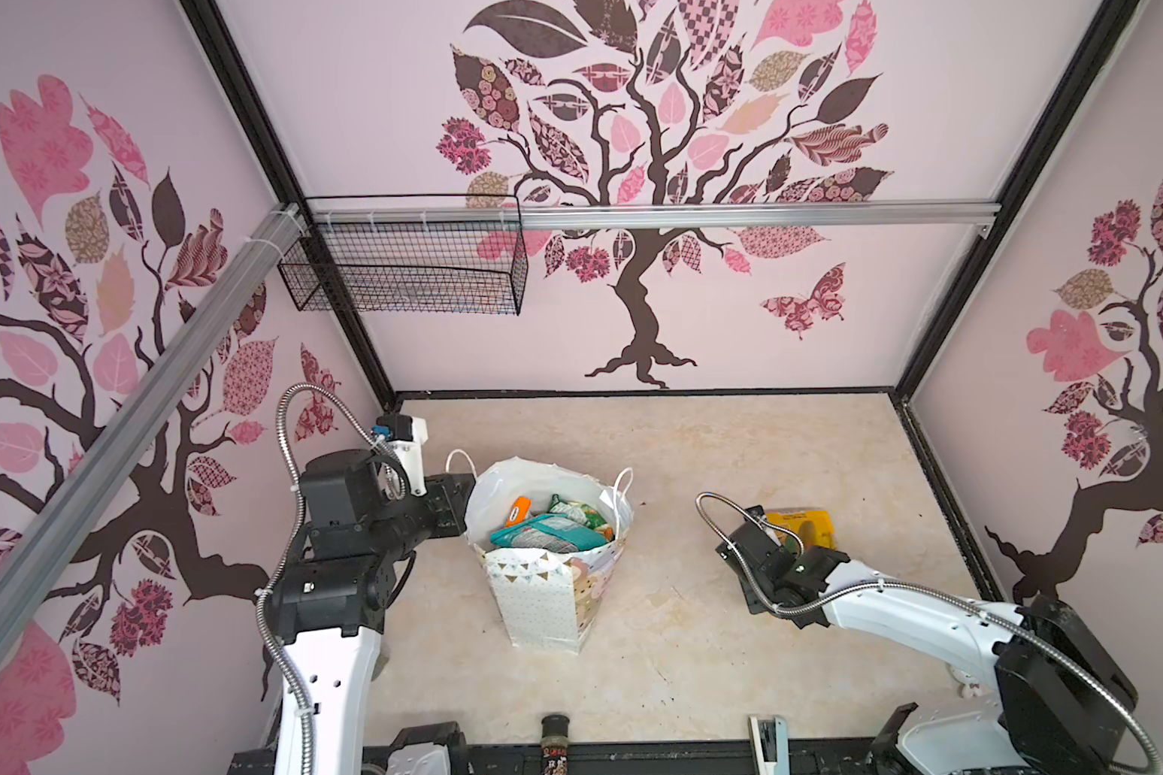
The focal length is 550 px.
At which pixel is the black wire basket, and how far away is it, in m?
(362, 267), 1.228 m
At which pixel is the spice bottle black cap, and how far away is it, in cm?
(555, 752), 74.9 cm
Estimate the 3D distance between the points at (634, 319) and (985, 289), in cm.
67.0
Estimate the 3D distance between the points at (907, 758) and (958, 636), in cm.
25.7
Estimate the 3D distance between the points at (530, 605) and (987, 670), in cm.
53.9
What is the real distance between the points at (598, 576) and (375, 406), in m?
0.763
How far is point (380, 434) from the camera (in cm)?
56.6
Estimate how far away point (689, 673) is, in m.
0.856
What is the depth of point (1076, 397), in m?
0.820
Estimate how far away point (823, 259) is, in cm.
104.8
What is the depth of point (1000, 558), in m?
0.992
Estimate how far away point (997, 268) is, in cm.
98.6
